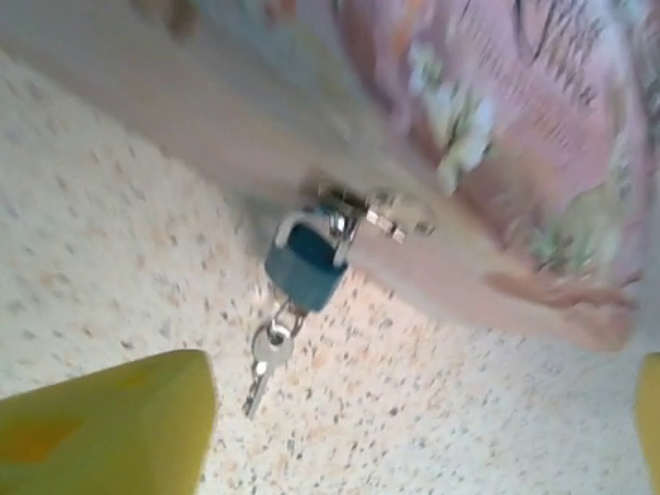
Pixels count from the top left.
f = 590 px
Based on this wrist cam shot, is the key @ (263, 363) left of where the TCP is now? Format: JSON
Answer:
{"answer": true}
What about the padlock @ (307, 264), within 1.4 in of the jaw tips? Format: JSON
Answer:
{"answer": false}
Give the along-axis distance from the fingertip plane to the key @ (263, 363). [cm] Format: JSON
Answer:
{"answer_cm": 8.0}
